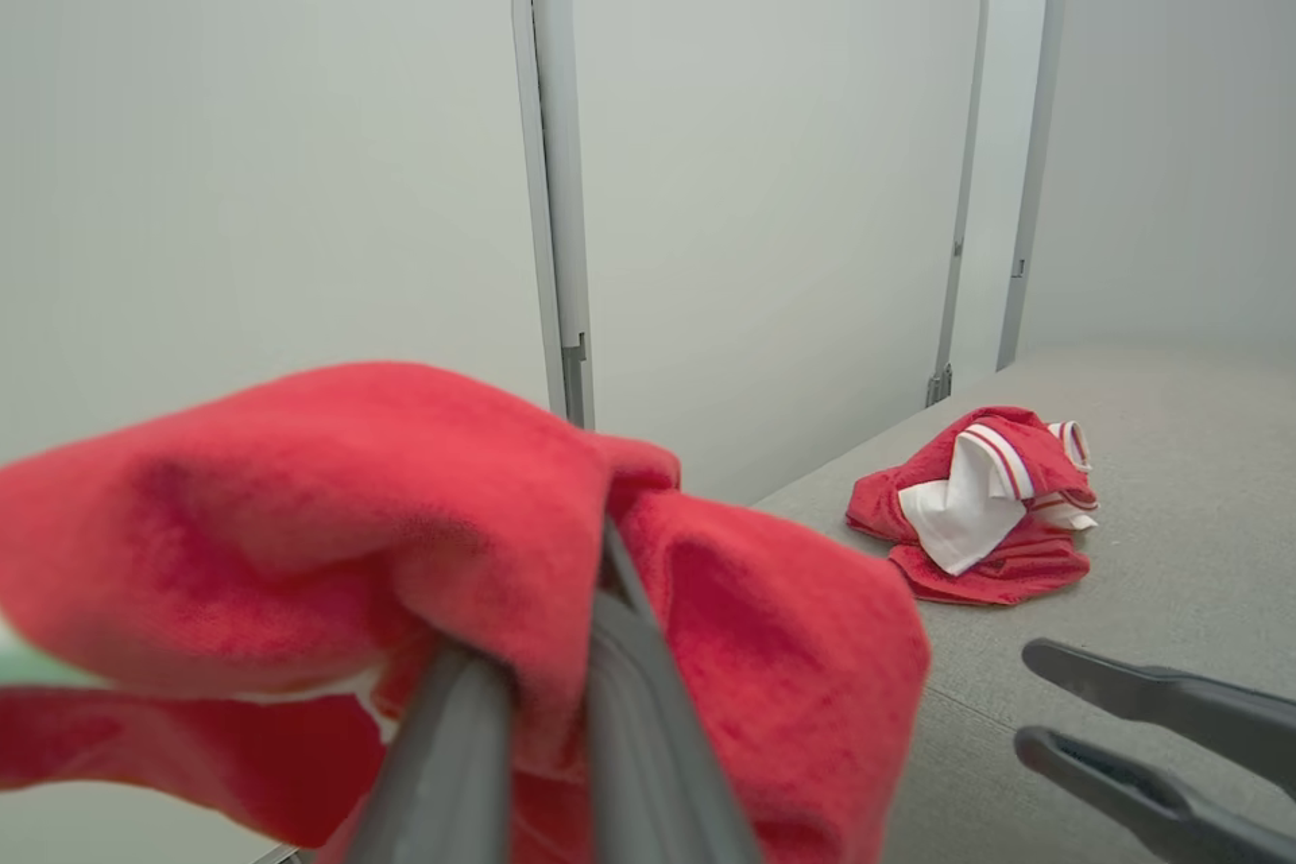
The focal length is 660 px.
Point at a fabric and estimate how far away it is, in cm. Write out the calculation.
Position in the image: (986, 503)
Opposite edges: (939, 434), (1036, 595)
Size in the image = sqrt((1036 - 939)^2 + (595 - 434)^2) = 188 px
Real size ≈ 13.4 cm
Distance = focal length * real size / size in the image = 660 * 13.4 / 188 = 47.0 cm
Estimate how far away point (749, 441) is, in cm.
105.8
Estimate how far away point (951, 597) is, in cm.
46.6
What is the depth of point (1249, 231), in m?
0.932
